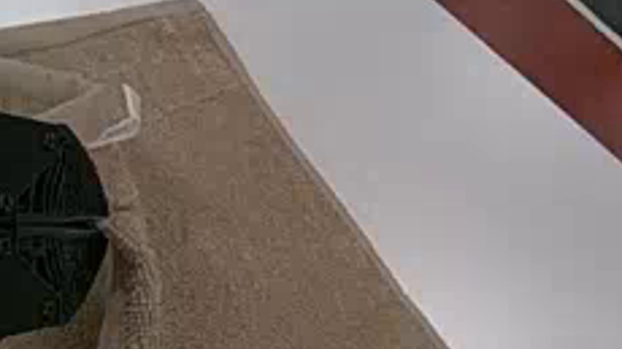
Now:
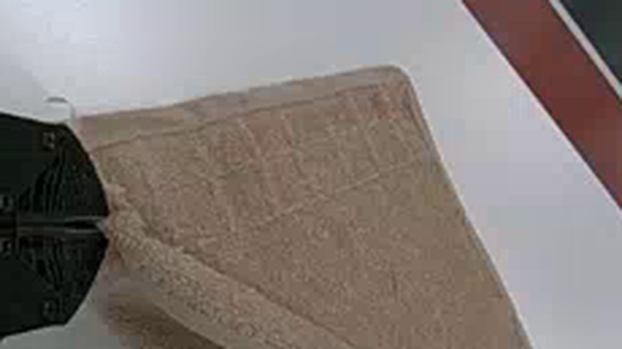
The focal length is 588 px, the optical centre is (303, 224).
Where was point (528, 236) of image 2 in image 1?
[518, 202]
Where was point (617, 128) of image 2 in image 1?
out of view
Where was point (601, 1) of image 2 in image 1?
out of view
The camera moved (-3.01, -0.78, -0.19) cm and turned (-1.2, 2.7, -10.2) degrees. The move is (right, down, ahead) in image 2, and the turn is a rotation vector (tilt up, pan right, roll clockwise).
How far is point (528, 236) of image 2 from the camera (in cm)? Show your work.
In image 1: (518, 202)
Lens distortion: small
Corrected for the turn = (518, 202) rotated by (1.2, -2.7, 10.2) degrees = (489, 226)
Disparity in x = 489 − 528 = -39 px
Pixels from centre = 489 − 303 = 186 px
Depth = (focal length × move right − pixels from centre × move ahead) / disparity = (588 × (-3.01) − 186 × (-0.19)) / (-39) = (-1769.88 − (-35.34)) / (-39) = -1734.54 / (-39) = 44.5 cm
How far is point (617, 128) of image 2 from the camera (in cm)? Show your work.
In image 1: out of view, so can't triangulate
Depth by eye ≈ 273.3 cm
